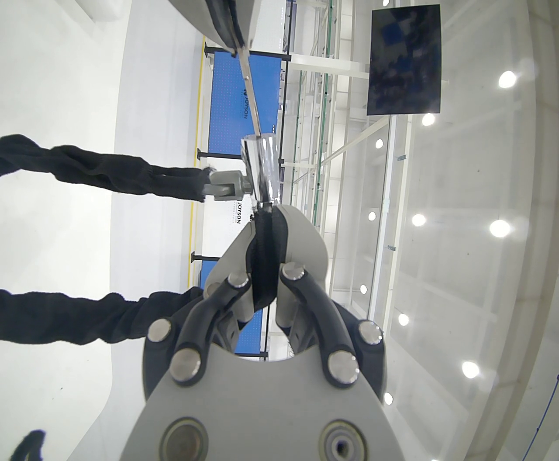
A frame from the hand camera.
Estimate how far from the lens the point at (303, 41) is. Give it in feet. Answer: 11.7
Range to the point at (493, 170), in feet? Answer: 10.0
What depth would a depth sensor at the camera report for the point at (487, 360), in feet? Answer: 10.9
